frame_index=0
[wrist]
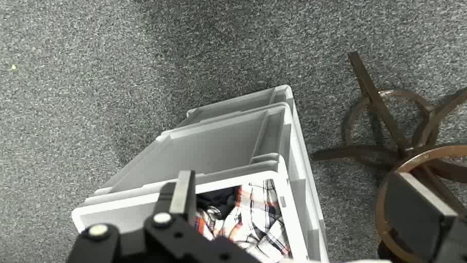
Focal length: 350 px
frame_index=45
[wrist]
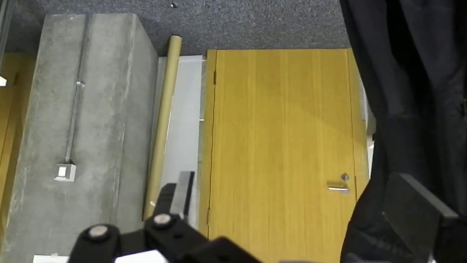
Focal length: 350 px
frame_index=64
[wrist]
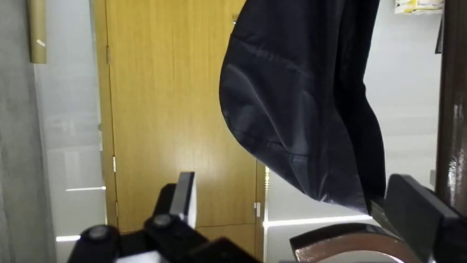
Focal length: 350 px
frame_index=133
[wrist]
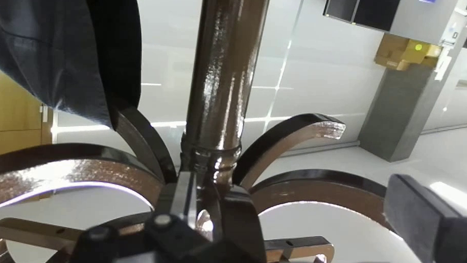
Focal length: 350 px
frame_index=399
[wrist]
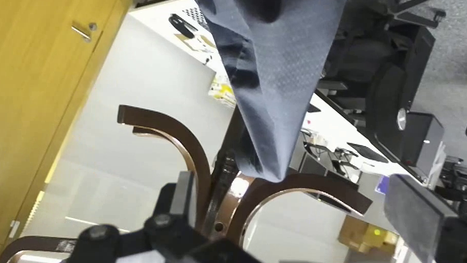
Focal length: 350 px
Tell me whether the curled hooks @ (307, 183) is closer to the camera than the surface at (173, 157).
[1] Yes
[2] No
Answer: 1
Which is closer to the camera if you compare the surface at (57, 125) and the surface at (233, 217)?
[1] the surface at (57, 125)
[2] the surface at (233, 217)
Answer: 2
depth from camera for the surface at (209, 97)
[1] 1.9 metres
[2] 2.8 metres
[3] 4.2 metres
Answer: 2
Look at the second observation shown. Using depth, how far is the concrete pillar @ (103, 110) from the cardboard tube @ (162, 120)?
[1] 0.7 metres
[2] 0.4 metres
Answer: 2
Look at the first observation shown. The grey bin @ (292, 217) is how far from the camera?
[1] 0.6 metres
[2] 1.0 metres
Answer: 1
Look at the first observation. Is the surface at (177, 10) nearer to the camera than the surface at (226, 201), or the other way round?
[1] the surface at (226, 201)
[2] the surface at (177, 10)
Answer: 1
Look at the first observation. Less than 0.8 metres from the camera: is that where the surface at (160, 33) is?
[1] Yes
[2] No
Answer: 2
